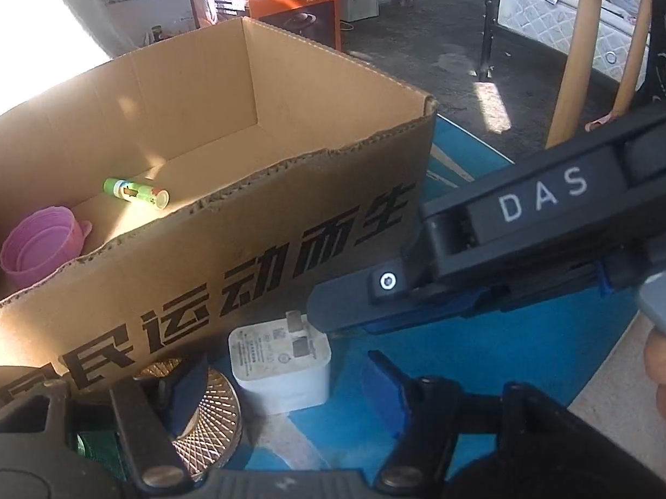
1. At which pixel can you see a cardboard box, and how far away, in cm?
(x=226, y=285), 18.6 centimeters
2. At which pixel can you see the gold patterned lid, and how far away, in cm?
(x=210, y=415), 16.3 centimeters
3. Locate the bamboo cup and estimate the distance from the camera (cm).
No bamboo cup in view, so I can't say.
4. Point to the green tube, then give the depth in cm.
(x=137, y=192), 31.7 centimeters
